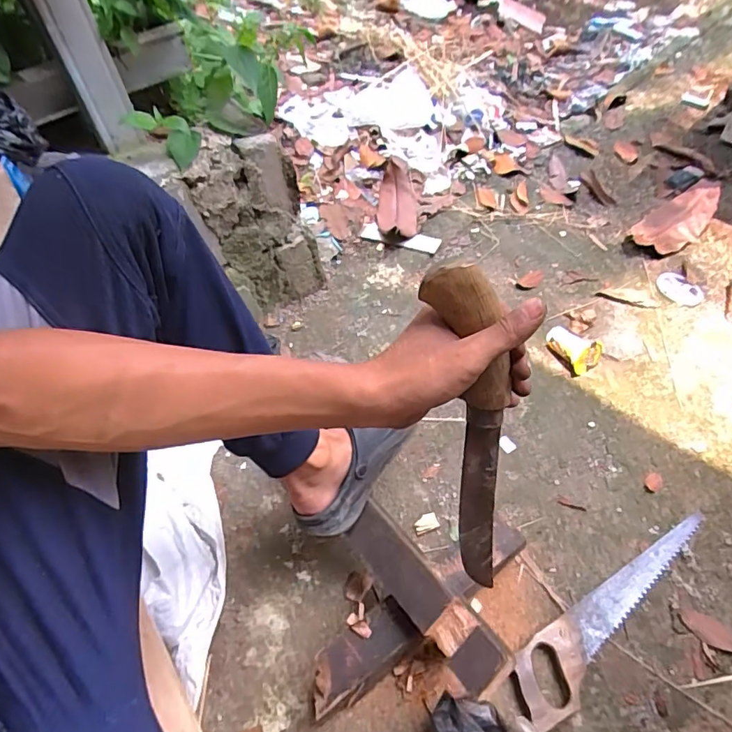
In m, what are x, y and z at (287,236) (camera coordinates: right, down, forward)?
(-0.173, -0.285, 1.087)

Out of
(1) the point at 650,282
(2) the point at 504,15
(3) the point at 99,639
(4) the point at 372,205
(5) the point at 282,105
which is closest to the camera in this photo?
(3) the point at 99,639

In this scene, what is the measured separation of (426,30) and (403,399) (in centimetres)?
230.8

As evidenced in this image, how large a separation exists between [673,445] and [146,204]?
0.911 m

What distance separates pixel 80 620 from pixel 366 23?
2446 mm

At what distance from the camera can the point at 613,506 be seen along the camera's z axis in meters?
0.821

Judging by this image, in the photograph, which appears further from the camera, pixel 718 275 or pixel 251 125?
pixel 718 275

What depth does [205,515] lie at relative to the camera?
82.5cm

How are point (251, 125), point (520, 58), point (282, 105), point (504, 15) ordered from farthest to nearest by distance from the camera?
point (504, 15) → point (520, 58) → point (282, 105) → point (251, 125)

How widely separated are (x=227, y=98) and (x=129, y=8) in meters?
0.246

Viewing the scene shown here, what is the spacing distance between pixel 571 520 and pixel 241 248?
0.809m

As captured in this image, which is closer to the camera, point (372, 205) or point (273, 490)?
point (273, 490)

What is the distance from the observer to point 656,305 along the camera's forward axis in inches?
43.00

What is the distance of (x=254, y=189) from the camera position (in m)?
0.980

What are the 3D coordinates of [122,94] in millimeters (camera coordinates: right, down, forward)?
(-426, -475, 867)

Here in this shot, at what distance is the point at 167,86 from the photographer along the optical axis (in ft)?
3.029

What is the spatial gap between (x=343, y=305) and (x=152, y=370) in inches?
34.59

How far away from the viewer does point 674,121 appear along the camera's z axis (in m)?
1.589

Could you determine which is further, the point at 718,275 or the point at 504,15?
the point at 504,15

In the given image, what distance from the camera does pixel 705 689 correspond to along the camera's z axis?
0.653 metres

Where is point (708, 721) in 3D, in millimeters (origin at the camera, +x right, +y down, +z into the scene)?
(435, 452, 630)

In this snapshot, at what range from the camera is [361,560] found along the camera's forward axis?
0.782 metres

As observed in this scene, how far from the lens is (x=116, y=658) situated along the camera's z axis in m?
0.339
